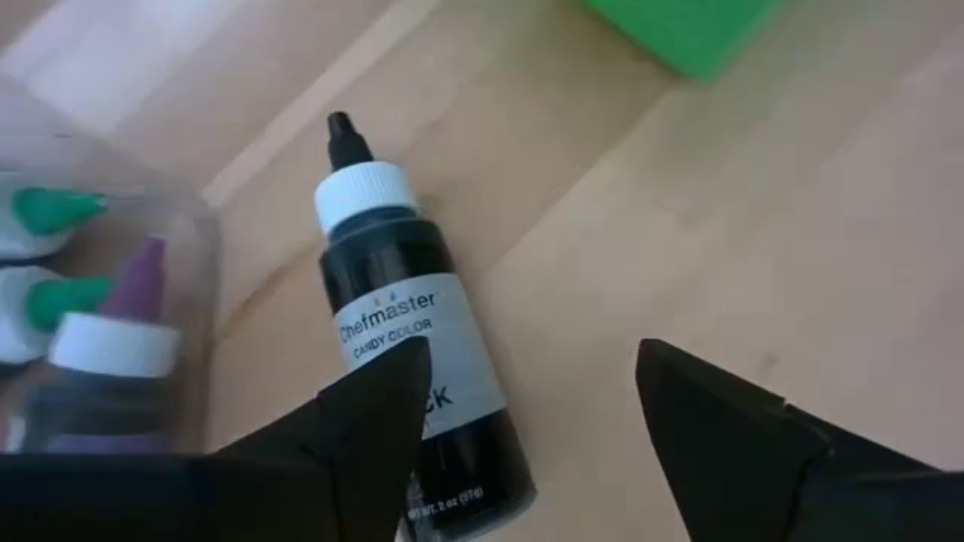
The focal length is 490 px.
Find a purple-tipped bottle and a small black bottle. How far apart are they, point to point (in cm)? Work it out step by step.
Purple-tipped bottle: pixel (98, 408), depth: about 11.7 cm
Small black bottle: pixel (396, 294), depth: about 11.6 cm
Difference across the image: about 7.8 cm
Depth difference = 11.7 - 11.6 = 0.1 cm
Total distance = sqrt(difference across the image^2 + depth difference^2) = sqrt(7.8^2 + 0.1^2) = 7.8 cm
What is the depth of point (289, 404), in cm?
14.6
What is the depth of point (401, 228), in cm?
12.2
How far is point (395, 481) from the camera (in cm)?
8.2
